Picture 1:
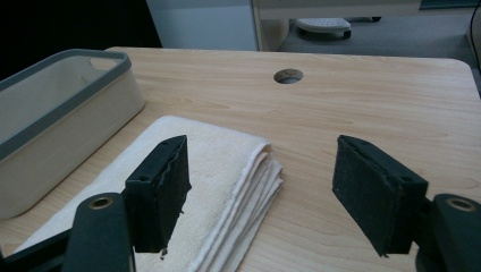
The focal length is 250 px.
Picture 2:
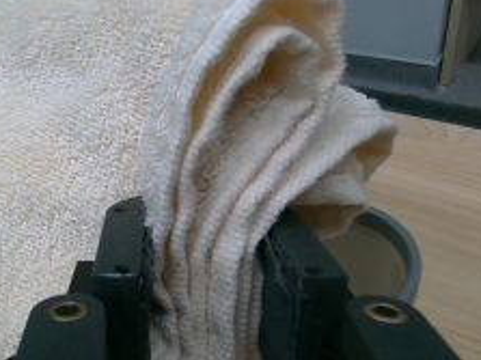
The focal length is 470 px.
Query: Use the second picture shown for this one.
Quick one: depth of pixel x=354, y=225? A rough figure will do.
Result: 26 cm.
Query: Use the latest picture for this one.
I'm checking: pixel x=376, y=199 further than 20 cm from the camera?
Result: Yep.
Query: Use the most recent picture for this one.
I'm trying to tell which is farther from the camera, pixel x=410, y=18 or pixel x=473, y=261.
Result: Pixel x=410, y=18.
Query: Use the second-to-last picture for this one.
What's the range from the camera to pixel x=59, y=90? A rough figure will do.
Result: 45 cm.
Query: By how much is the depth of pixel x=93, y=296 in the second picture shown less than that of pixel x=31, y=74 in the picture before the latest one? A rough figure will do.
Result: 34 cm.
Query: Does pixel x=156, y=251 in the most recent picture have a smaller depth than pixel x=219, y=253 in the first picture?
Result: Yep.
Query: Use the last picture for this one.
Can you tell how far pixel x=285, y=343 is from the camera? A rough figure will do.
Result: 8 cm.
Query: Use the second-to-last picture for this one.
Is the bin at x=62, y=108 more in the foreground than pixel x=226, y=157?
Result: Nope.
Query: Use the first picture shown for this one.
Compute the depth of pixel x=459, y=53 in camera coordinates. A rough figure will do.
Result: 134 cm.
